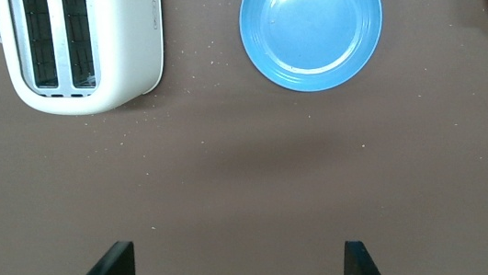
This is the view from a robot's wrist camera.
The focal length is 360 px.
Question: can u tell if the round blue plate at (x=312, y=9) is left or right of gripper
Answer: right

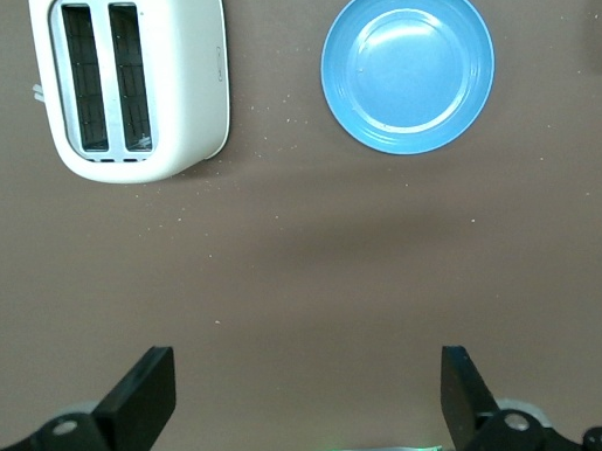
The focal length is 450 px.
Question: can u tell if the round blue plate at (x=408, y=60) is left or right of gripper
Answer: right

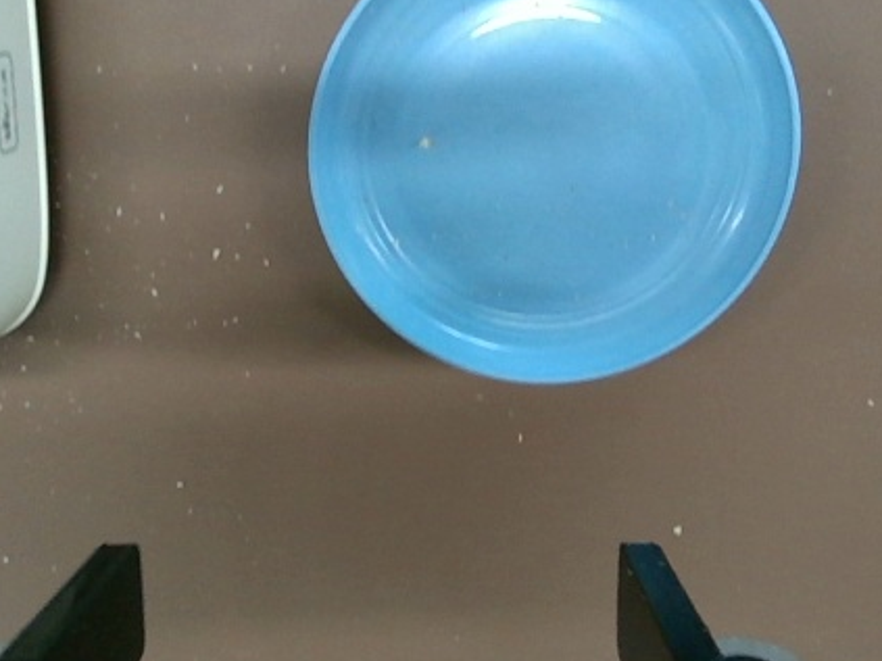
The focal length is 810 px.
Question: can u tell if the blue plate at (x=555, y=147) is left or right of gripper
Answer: right

